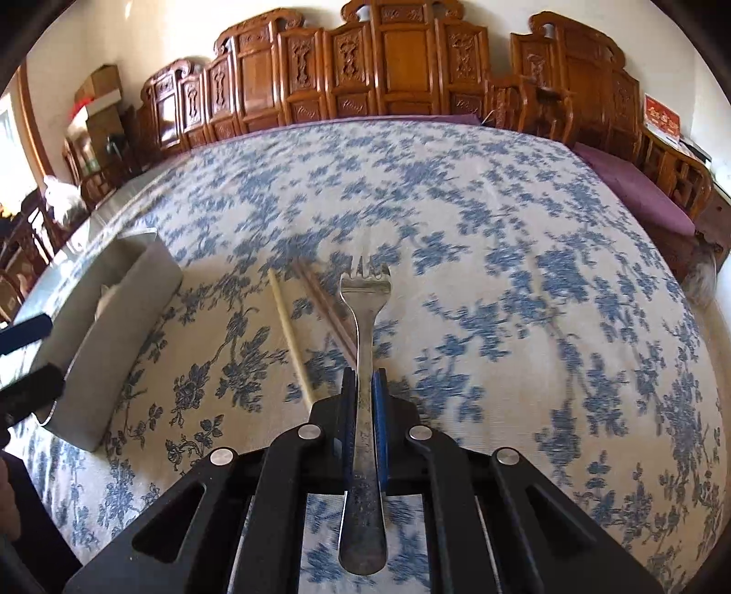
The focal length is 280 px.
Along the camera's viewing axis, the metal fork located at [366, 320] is 0.14 meters out.
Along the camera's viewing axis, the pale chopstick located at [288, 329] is 0.18 meters out.
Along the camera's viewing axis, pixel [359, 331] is 0.13 meters out.
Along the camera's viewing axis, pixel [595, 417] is 0.12 meters out.
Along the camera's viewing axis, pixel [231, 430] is 0.14 meters out.
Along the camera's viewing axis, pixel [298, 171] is 0.36 meters out.
